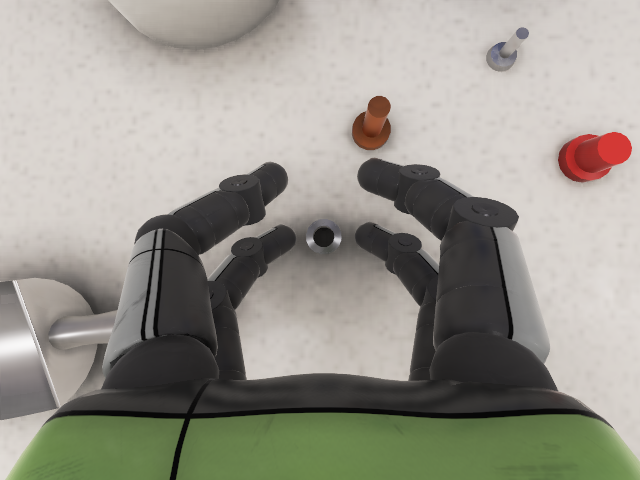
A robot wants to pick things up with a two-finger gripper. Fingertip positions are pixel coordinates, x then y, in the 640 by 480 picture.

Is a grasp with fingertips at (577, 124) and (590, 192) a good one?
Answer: Yes

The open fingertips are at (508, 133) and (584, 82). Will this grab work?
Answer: No

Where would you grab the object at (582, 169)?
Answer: [[568, 121], [601, 197]]

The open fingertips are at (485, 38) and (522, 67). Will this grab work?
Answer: Yes

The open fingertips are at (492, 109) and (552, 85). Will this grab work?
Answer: No

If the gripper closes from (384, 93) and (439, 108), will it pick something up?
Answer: No

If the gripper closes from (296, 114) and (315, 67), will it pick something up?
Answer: No

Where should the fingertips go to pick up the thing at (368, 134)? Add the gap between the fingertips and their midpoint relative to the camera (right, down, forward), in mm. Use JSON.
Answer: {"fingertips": [[344, 120], [398, 137]], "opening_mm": 34, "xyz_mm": [31, -68, 153]}

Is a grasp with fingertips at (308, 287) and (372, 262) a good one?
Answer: No

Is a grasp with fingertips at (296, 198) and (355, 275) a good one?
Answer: Yes

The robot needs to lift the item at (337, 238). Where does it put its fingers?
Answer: [[292, 251], [354, 223]]

